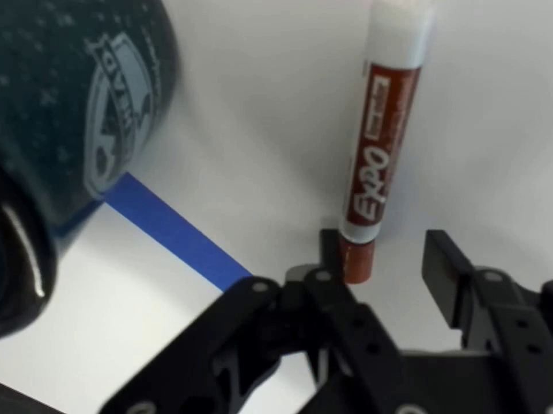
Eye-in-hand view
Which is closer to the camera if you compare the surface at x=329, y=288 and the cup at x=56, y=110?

The cup at x=56, y=110.

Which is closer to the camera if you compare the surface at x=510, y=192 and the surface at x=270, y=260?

The surface at x=510, y=192.

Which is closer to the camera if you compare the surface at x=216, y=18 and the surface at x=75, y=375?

The surface at x=216, y=18.

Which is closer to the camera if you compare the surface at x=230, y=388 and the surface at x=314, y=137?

The surface at x=230, y=388.

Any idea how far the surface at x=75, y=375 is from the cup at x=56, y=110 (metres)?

Approximately 0.279 m.

